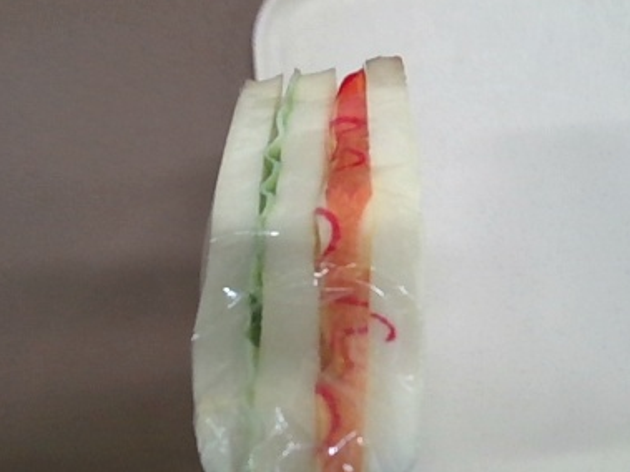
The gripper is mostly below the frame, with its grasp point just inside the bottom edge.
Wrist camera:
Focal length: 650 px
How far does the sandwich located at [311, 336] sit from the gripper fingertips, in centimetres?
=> 4.6cm
